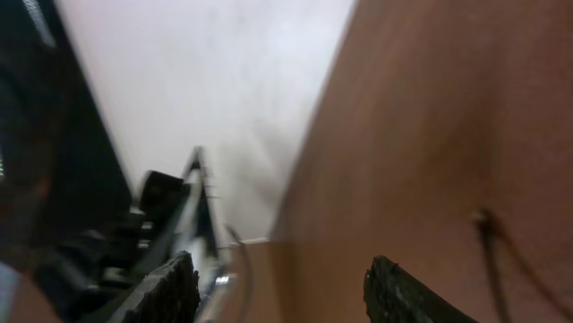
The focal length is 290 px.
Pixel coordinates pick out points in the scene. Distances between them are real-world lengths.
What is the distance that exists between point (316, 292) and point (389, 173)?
36.6 cm

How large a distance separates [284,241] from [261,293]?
9.74 inches

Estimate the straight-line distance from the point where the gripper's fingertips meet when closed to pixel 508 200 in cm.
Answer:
21.5

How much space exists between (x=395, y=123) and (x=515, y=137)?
13.9 centimetres

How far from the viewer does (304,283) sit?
26.55 inches

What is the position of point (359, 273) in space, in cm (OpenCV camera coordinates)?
(11.5, 17.1, 44.0)

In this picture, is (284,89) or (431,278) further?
(284,89)

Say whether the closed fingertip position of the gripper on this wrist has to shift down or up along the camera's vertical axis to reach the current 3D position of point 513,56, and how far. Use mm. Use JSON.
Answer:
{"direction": "up", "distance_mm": 112}

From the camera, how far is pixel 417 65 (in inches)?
12.09

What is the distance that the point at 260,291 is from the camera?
950mm

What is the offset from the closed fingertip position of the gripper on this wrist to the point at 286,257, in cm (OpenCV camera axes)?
(0.8, 23.5, 71.9)

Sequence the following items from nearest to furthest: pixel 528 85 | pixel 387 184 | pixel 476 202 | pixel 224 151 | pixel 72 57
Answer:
pixel 528 85, pixel 476 202, pixel 387 184, pixel 72 57, pixel 224 151

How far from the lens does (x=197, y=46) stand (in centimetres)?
42.0

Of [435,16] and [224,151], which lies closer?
[435,16]

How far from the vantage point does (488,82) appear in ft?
0.77

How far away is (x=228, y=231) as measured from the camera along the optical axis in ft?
3.08

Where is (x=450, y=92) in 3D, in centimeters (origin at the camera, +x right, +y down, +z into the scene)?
(15.5, -6.3, 26.9)

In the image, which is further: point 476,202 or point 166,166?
point 166,166

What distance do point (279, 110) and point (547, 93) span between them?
0.41 meters

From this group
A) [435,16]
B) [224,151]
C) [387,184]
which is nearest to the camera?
[435,16]

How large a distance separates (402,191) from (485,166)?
10.9cm

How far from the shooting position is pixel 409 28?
316mm

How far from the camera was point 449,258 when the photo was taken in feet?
0.91

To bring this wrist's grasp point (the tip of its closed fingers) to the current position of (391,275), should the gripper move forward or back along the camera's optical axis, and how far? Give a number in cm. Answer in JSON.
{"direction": "back", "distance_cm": 1.8}

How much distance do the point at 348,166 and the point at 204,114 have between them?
0.27 meters

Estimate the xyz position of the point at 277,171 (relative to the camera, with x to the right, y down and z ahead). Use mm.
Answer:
(-15, 28, 718)

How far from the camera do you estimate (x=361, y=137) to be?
1.375ft
